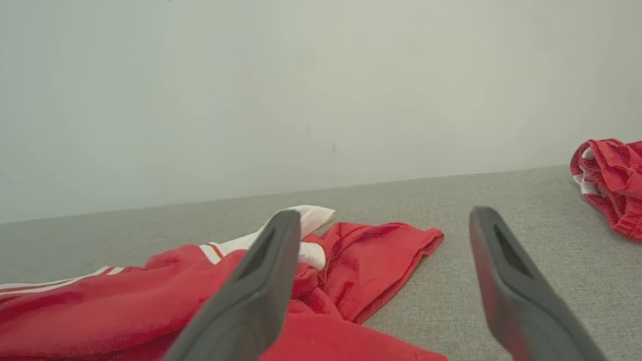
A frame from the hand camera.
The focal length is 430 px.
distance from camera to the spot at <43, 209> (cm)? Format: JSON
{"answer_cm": 83.4}

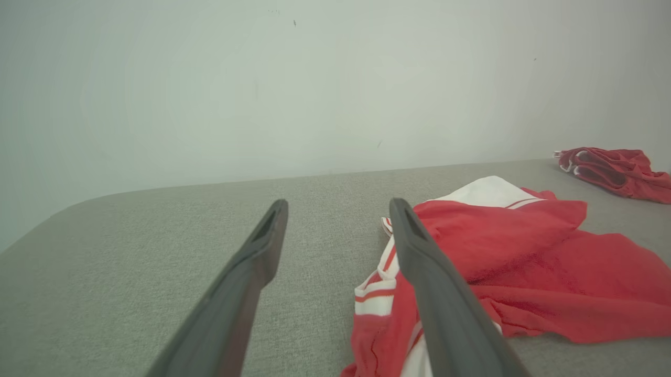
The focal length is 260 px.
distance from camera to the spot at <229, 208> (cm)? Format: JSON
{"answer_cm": 34.0}

